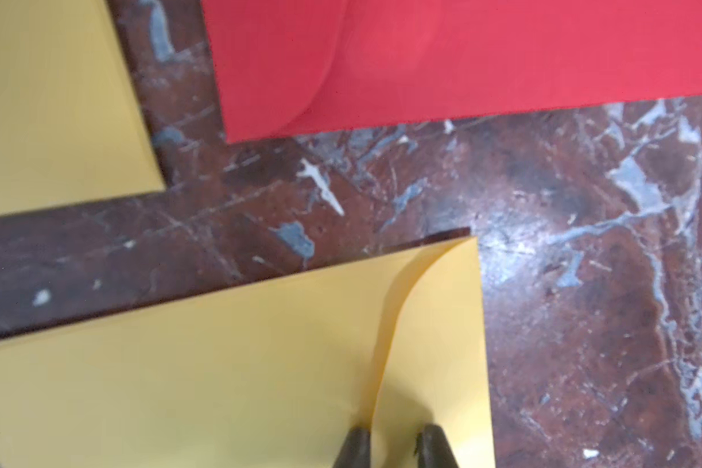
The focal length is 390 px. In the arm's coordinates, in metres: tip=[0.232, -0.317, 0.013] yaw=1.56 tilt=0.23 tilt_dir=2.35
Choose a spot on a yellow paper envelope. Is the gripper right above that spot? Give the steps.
Yellow paper envelope: at (161, 424)
Where the gripper would land: (394, 446)
Gap right in the image ≈ -0.052 m
Gap up in the image ≈ 0.013 m
Image right, in the arm's axes = (cos(yaw), sin(yaw)) = (cos(1.56), sin(1.56)) = (0.011, 1.000)
Image up, in the arm's axes = (-sin(yaw), cos(yaw)) = (-1.000, 0.011)
Move = gap right · image right + gap up · image up = -0.052 · (0.011, 1.000) + 0.013 · (-1.000, 0.011) = (-0.014, -0.052) m
Target = tip + move = (0.232, -0.317) + (-0.014, -0.052) = (0.218, -0.369) m
Distance to move = √((-0.014)² + (-0.052)²) = 0.054 m
Lined up (within 0.02 m)? 0.054 ≥ 0.02, so no
